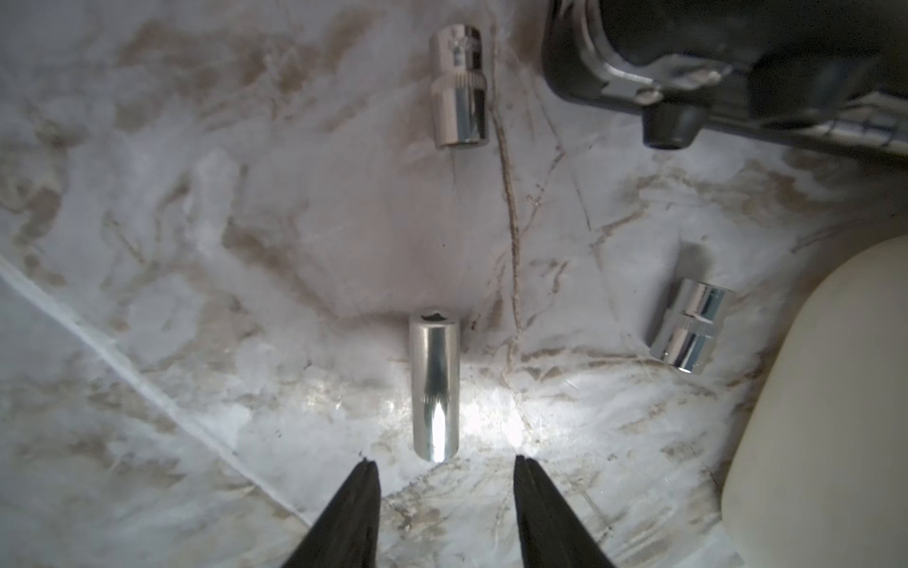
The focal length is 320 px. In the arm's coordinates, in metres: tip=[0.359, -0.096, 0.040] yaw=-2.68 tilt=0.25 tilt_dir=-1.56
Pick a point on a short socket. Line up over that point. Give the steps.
Short socket: at (455, 44)
Going straight down, the gripper lands at: (443, 434)
Gap right in the picture ≈ 0.005 m
Gap up in the picture ≈ 0.110 m
Picture right, in the arm's axes = (cos(yaw), sin(yaw)) = (cos(-2.68), sin(-2.68)) = (-0.895, -0.445)
Picture up, in the arm's axes = (-sin(yaw), cos(yaw)) = (0.445, -0.895)
Move = gap right * picture right + gap up * picture up = 0.005 * (-0.895, -0.445) + 0.110 * (0.445, -0.895) = (0.044, -0.101) m
Target = tip + move = (0.359, -0.096) + (0.044, -0.101) = (0.403, -0.197) m
Distance to move = sqrt(0.044^2 + (-0.101)^2) = 0.110 m
Lined up before moving (within 0.02 m)? 0.110 >= 0.02, so no
